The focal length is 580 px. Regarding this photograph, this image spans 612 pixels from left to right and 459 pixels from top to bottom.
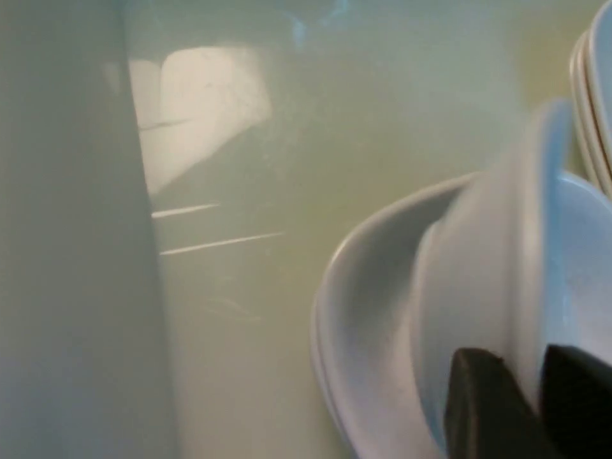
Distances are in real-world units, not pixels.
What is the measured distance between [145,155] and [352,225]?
10.5 cm

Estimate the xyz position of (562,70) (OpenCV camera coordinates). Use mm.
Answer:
(132, -82, 300)

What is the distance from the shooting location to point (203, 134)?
0.284 m

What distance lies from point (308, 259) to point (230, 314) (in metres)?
0.044

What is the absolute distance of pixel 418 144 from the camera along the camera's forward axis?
28.5 centimetres

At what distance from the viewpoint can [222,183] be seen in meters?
0.276

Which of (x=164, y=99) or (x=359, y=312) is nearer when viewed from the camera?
(x=359, y=312)

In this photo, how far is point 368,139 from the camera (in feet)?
0.936

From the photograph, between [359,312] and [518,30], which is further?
[518,30]

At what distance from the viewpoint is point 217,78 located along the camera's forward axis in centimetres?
29.3

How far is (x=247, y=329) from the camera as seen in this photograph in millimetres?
256

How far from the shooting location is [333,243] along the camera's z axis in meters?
0.268

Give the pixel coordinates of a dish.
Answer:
(482, 255)

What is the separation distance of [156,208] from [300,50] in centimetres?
11.0

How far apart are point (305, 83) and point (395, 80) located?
0.150 ft

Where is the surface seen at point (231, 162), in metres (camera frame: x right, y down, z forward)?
(-0.036, -0.032, 0.280)

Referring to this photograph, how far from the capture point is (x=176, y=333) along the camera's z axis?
25.5cm
